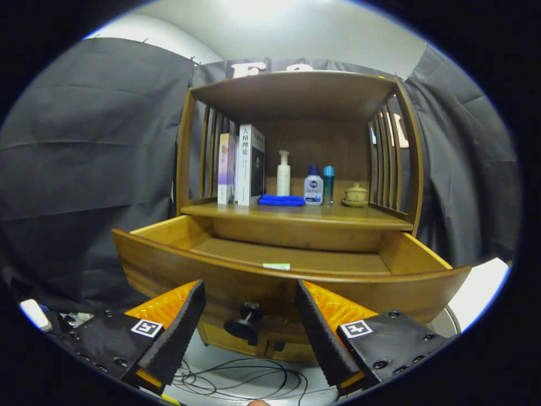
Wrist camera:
The camera is separated from the small lidded pot seen at (356, 195) by 53.5 cm.
The blue cloth seen at (281, 199) has a depth from the camera of 54.2 cm.
The camera sees the cabinet seen at (296, 170) at a depth of 68.4 cm.
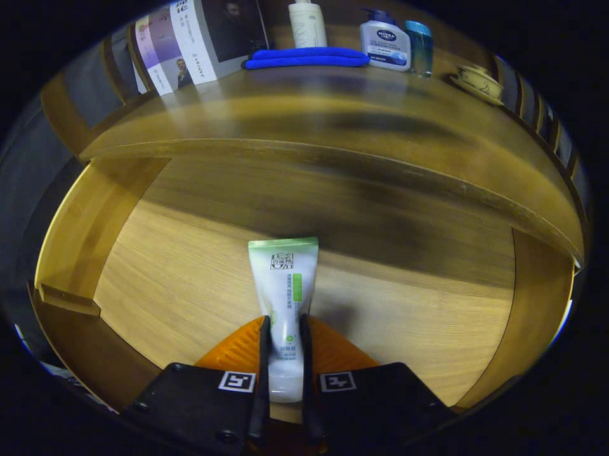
The camera is separated from the open drawer seen at (164, 278) by 16.8 cm.
The tube seen at (283, 298) has a depth from the camera of 14.0 cm.
The camera sees the spot at pixel (290, 338) at a depth of 11.2 cm.
